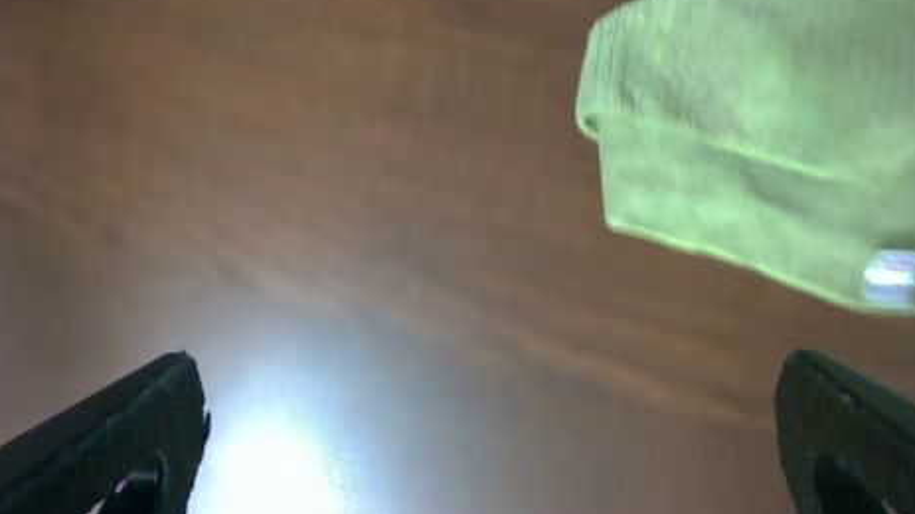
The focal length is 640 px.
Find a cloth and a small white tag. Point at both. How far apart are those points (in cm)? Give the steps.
Cloth: pixel (799, 109), depth ≈ 34.7 cm
Small white tag: pixel (896, 267), depth ≈ 34.1 cm
Difference in the image plane ≈ 9.9 cm
Depth difference = 34.7 − 34.1 = 0.6 cm
Straight-line distance = √(difference in the image plane² + depth difference²) = √(9.9² + 0.6²) = 9.9 cm
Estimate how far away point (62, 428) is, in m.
0.07
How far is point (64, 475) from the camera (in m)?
0.07
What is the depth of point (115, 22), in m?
0.43
